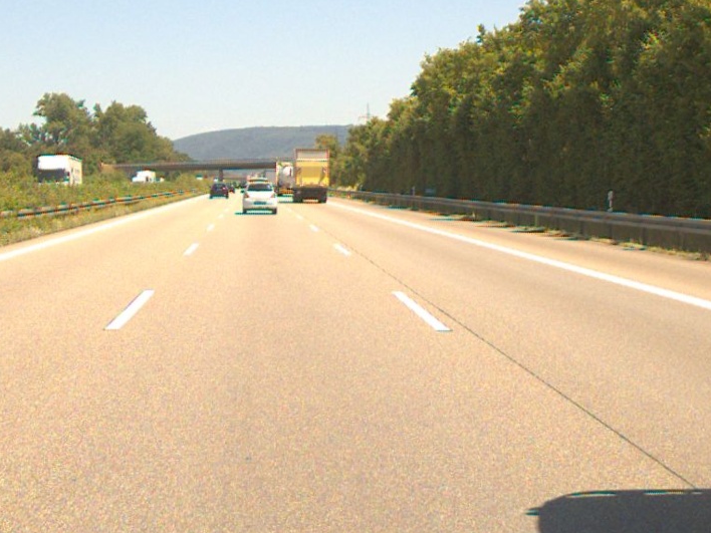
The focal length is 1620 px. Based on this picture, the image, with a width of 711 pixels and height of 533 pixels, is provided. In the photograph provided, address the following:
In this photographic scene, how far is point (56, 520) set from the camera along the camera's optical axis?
737 cm

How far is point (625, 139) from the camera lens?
55.5 meters

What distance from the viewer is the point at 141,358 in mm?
14181

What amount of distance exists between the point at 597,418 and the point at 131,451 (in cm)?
316

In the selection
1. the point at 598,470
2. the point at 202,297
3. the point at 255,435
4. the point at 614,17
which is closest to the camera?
the point at 598,470

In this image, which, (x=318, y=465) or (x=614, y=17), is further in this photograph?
(x=614, y=17)

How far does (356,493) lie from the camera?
8.10 meters

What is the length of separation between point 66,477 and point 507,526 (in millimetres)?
2450

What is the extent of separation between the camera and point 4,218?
41.0m

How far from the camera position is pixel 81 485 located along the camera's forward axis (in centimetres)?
820

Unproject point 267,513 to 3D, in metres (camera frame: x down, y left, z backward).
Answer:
(1.09, 0.41, -7.55)

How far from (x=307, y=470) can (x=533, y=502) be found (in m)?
1.45

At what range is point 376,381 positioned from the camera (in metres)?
12.6

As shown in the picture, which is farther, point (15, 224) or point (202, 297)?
point (15, 224)

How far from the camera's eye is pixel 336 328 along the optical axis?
17.2 metres

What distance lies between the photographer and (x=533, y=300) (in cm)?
2113

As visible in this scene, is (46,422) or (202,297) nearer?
(46,422)

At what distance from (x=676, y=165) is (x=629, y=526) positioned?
137ft

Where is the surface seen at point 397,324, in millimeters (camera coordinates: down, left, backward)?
(595, -450, -17561)

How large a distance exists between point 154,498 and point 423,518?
1.38 m

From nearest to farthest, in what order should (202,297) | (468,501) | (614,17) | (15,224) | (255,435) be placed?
1. (468,501)
2. (255,435)
3. (202,297)
4. (15,224)
5. (614,17)

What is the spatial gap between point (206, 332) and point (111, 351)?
208 cm

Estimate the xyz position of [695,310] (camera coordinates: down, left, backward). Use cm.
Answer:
(50, -410, -1984)
